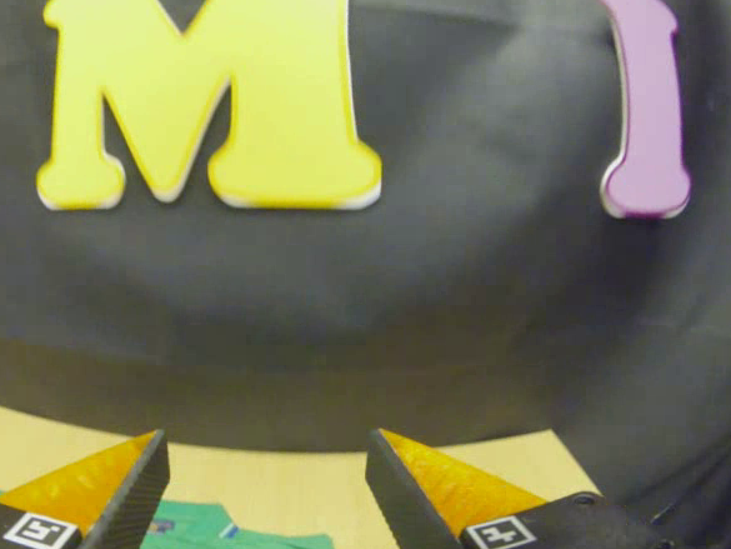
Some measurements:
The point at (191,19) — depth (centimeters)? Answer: The depth is 26.5 centimeters.
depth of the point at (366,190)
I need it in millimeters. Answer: The depth is 327 millimeters.
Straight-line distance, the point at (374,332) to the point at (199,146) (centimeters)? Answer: Around 24.7 centimeters.
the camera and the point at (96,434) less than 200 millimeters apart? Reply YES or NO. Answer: NO
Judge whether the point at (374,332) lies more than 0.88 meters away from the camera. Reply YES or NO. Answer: NO
